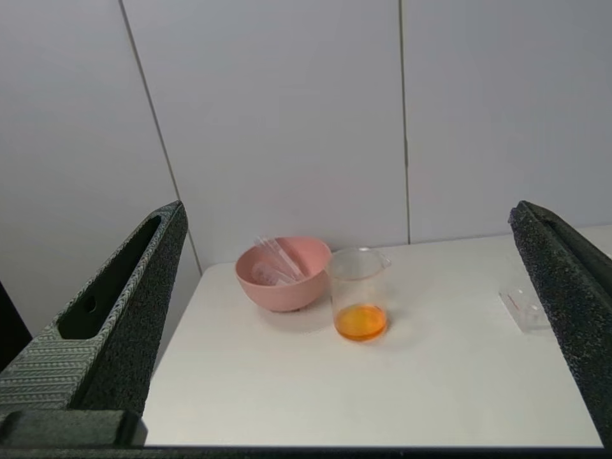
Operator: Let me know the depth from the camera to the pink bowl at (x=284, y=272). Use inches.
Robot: 27.1in
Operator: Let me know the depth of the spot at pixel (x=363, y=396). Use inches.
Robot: 18.5in
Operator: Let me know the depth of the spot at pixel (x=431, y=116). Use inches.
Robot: 25.7in
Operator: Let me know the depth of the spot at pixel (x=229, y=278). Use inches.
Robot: 28.8in
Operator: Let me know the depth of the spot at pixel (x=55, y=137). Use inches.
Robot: 27.0in
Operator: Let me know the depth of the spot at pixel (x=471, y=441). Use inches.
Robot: 15.8in
